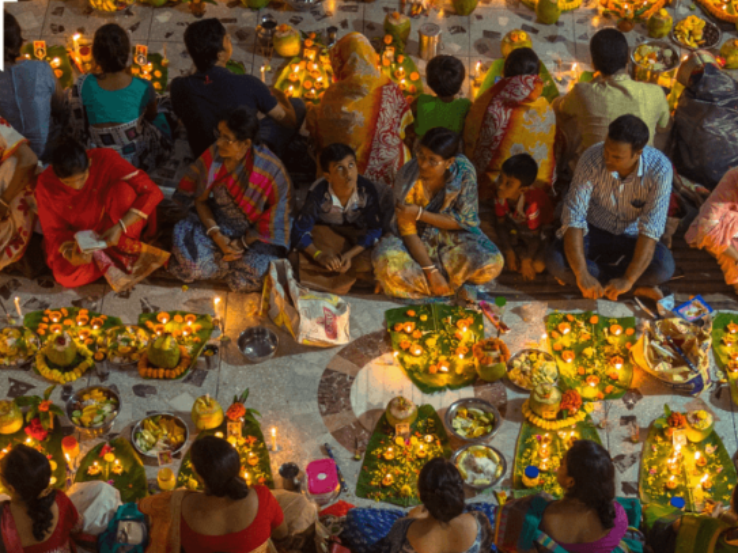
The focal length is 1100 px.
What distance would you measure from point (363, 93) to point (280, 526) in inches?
98.1

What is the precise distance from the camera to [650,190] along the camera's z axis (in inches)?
223

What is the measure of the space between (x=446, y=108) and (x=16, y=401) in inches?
109

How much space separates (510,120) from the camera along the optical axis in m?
5.99

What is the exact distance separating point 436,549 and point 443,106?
287 cm

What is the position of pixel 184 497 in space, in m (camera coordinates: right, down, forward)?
(-0.73, 0.88, 4.39)

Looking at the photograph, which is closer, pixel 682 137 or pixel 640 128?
pixel 640 128

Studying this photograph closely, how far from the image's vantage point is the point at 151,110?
638 cm

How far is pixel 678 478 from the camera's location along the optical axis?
526cm

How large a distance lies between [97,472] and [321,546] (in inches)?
48.3

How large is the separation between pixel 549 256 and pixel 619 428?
1.04m

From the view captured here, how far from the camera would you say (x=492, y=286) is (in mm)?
6104

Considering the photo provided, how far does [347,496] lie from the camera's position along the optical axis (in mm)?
5212

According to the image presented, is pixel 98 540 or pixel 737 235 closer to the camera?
pixel 98 540

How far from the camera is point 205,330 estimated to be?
5.88 meters

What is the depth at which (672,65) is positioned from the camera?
7.05 m

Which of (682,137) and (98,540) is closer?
(98,540)

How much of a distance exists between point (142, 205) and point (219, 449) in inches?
79.3

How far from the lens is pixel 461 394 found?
5.62m

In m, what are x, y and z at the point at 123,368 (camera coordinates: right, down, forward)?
(-1.26, 0.48, 5.72)

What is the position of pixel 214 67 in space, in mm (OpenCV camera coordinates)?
(-851, -1155, 6157)
